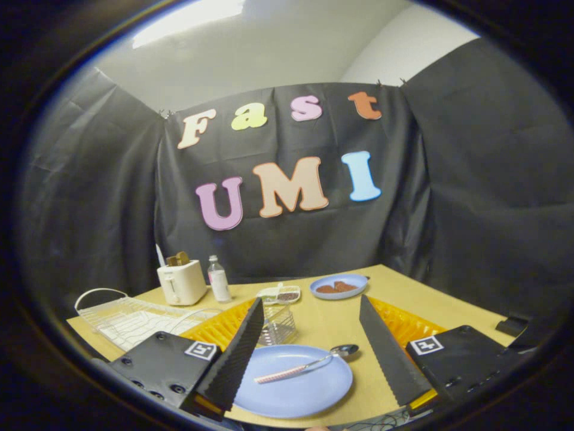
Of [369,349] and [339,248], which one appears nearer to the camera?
[369,349]

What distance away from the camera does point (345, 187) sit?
990mm

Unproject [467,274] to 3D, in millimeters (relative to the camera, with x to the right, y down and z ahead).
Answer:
(819, 310, 573)

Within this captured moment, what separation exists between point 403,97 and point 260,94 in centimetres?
99.3

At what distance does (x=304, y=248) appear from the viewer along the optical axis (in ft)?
3.294

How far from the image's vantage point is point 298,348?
0.897 feet

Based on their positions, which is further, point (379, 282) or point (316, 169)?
point (316, 169)

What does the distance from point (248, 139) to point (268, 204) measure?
476 mm

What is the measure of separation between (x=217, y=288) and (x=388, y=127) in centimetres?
130.2

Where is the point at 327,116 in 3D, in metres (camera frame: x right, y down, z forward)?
(0.222, -0.699, 1.039)

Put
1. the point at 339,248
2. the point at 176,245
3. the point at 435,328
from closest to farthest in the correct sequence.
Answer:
1. the point at 435,328
2. the point at 339,248
3. the point at 176,245

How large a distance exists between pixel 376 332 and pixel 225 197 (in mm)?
1087

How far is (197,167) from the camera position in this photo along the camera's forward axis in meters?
1.104

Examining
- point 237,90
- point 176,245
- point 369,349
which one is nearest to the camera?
point 369,349

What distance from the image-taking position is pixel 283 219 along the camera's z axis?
3.359ft

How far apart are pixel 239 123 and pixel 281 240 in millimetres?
874

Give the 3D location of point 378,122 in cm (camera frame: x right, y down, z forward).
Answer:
(54.0, -67.9, 99.6)

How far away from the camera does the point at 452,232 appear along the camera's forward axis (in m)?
0.698

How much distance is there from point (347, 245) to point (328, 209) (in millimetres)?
237

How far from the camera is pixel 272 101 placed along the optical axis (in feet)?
3.592

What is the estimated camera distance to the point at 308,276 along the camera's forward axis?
3.268ft

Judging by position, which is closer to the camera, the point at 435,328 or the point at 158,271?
the point at 435,328

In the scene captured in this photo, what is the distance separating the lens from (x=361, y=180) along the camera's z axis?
38.20 inches
